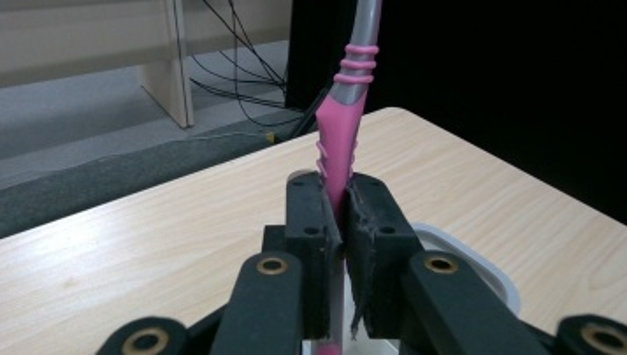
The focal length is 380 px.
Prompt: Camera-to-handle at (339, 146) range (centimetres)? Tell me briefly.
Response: Around 8.9 cm.

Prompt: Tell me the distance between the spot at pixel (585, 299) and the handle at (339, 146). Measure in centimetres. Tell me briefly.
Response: 36.4 cm

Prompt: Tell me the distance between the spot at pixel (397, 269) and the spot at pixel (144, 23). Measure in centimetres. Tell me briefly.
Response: roughly 156.4 cm

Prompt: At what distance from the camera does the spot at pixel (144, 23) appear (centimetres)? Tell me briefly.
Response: 137.7 cm.

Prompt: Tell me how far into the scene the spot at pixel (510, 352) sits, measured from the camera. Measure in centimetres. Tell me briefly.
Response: Around 4.9 cm.

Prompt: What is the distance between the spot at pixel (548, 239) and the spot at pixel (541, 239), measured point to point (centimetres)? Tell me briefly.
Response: Close to 0.8 cm.

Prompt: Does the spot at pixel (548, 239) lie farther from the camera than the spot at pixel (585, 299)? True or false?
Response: true

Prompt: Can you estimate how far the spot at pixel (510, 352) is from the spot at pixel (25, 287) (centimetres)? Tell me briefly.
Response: roughly 36.1 cm

